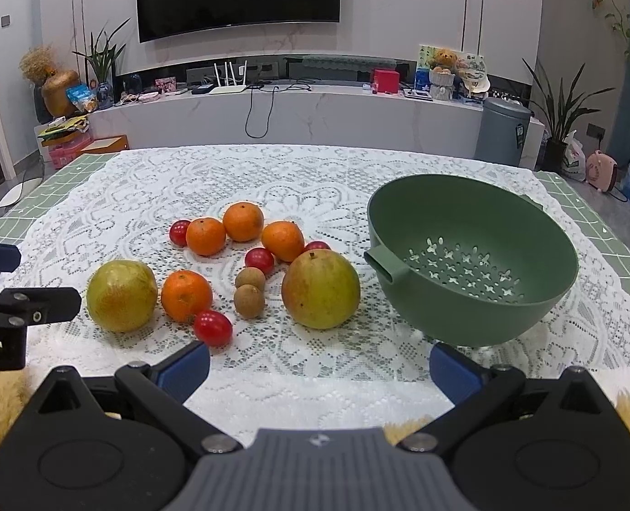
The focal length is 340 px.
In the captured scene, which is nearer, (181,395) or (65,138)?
(181,395)

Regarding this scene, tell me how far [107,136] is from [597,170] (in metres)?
3.207

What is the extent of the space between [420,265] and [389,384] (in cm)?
15.2

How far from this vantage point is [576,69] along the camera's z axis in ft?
4.713

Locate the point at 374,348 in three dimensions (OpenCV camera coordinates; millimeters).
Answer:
(49, 76, 271)

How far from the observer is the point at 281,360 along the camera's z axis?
0.262m

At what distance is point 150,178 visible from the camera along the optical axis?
0.551 meters

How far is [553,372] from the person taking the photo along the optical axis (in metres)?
0.237

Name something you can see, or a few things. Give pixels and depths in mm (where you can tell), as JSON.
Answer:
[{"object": "desk", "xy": [599, 322], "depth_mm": 276}, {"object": "large yellow-green fruit", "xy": [321, 289], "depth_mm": 250}, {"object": "white lace cloth", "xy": [326, 367]}, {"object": "green colander bowl", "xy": [472, 308], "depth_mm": 206}]

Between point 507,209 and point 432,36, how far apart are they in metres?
1.788

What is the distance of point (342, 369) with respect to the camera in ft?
0.840

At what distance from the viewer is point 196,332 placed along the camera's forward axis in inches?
10.23

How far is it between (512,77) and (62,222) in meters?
2.244

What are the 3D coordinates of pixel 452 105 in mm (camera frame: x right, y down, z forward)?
(716, -792, 1572)

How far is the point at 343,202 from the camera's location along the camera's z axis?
0.464 meters

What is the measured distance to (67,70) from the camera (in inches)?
67.08

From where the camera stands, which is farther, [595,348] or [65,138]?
[65,138]

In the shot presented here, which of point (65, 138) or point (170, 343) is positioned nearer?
point (170, 343)
